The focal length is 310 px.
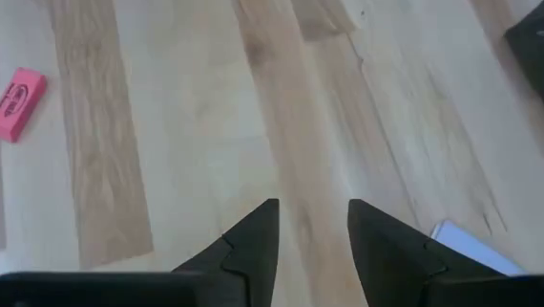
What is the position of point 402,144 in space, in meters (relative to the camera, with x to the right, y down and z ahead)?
(0.087, -0.006, 0.205)

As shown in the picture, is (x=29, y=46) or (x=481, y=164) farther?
(x=29, y=46)

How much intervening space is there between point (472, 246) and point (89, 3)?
320mm

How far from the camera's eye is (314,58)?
0.733 feet

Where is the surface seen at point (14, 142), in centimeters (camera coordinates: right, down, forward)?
(-17.5, -0.8, 21.7)

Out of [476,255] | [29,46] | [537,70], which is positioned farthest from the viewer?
[29,46]

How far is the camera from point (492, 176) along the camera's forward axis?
0.648 ft

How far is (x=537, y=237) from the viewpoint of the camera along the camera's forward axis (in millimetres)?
187

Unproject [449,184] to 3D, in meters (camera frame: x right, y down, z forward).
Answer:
(0.116, 0.020, 0.198)

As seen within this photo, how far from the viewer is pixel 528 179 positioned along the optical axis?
7.71 inches

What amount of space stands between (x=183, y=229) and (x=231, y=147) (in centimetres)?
6.0

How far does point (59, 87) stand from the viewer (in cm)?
22.7

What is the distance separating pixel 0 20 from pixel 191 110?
0.17m

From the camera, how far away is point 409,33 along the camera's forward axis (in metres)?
0.23

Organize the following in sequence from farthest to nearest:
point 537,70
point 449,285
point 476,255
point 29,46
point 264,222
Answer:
point 29,46 → point 537,70 → point 476,255 → point 264,222 → point 449,285

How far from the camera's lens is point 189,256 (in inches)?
7.65

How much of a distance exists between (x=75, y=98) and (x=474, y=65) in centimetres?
28.5

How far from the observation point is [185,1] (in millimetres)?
240

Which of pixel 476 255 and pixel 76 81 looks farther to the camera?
pixel 76 81

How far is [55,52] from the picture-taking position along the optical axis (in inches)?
9.21

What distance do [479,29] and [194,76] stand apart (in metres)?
0.21

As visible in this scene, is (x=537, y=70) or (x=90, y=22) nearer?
(x=537, y=70)

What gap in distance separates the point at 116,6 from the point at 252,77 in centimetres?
12.2
